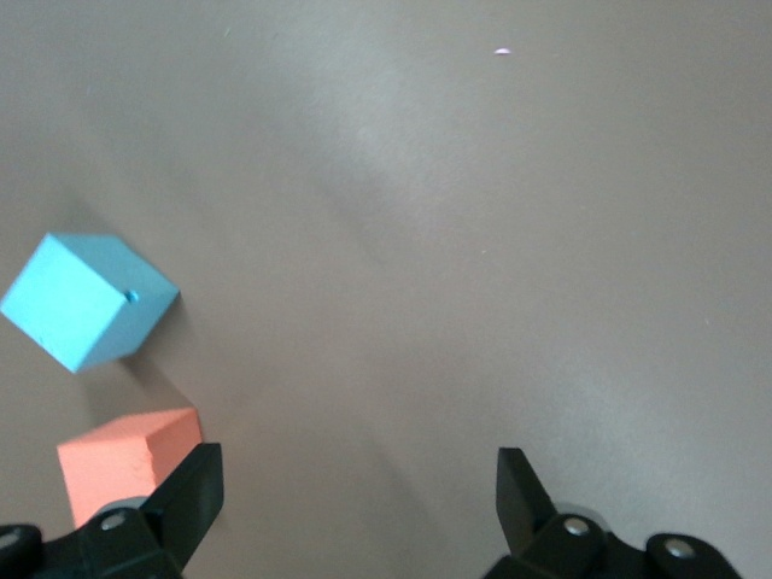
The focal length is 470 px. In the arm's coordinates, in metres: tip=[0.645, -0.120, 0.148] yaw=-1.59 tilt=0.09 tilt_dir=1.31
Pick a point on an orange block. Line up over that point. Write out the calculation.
Orange block: pixel (118, 461)
Spot straight below the gripper: (395, 371)
Gap right in the image ≈ -0.165 m
Gap up in the image ≈ -0.044 m
Image right, in the arm's axes = (cos(yaw), sin(yaw)) = (cos(-1.59), sin(-1.59)) = (-0.019, -1.000)
Image up, in the arm's axes = (-sin(yaw), cos(yaw)) = (1.000, -0.019)
Move = gap right × image right + gap up × image up = -0.165 × (-0.019, -1.000) + (-0.044) × (1.000, -0.019) = (-0.041, 0.166) m
New position = tip + move = (0.645, -0.120) + (-0.041, 0.166) = (0.604, 0.046) m
Length of the move = √((-0.041)² + 0.166²) = 0.171 m
Lined up before the move (within 0.02 m)? 0.171 ≥ 0.02, so no
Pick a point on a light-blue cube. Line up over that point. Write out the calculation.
Light-blue cube: pixel (87, 298)
Spot straight below the gripper: (395, 371)
Gap right in the image ≈ -0.178 m
Gap up in the image ≈ 0.056 m
Image right, in the arm's axes = (cos(yaw), sin(yaw)) = (cos(-1.59), sin(-1.59)) = (-0.019, -1.000)
Image up, in the arm's axes = (-sin(yaw), cos(yaw)) = (1.000, -0.019)
Move = gap right × image right + gap up × image up = -0.178 × (-0.019, -1.000) + 0.056 × (1.000, -0.019) = (0.059, 0.177) m
New position = tip + move = (0.645, -0.120) + (0.059, 0.177) = (0.704, 0.057) m
Length of the move = √(0.059² + 0.177²) = 0.187 m
Lined up before the move (within 0.02 m)? 0.187 ≥ 0.02, so no
